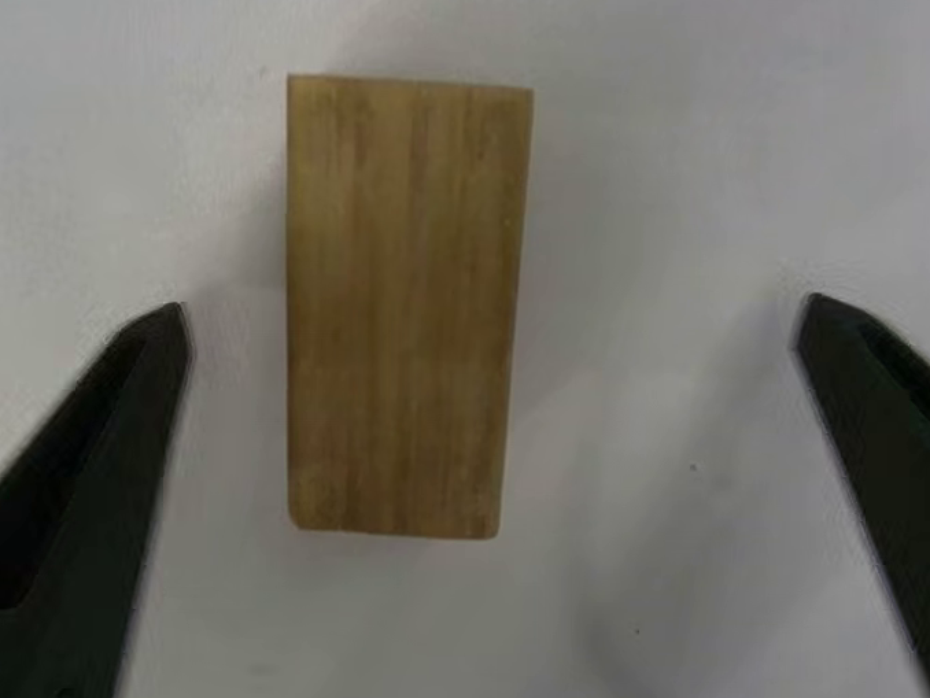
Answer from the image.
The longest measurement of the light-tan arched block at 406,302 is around 60 millimeters.
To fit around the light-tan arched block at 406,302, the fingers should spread 29 millimeters.
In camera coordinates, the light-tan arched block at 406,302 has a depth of 112 millimeters.
